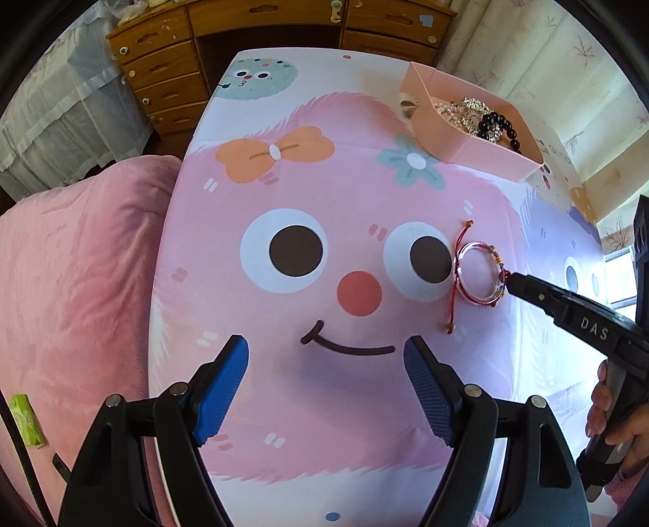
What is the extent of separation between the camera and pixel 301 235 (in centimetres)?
19.3

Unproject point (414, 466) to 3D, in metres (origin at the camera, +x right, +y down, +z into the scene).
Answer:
(0.077, 0.162, 0.155)

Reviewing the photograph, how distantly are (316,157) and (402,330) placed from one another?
0.167 meters

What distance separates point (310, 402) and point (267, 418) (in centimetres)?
3.5

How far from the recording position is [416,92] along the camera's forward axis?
0.207 m

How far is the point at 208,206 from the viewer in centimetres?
19.4

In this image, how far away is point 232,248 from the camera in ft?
0.613

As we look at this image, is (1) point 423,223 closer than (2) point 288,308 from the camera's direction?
No

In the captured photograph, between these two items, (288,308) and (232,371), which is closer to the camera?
(232,371)

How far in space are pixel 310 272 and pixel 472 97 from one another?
0.329 meters

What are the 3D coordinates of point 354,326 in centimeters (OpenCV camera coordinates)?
(2.3, 3.7, 18.0)

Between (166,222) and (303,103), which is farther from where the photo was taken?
(303,103)

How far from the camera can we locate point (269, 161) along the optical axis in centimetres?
20.8

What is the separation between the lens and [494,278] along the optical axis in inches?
7.76

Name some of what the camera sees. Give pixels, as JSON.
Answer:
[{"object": "bracelet", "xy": [481, 274]}]

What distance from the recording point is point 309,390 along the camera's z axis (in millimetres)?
167

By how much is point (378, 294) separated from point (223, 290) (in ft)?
0.388

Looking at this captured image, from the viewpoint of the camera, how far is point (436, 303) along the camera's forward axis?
0.188m
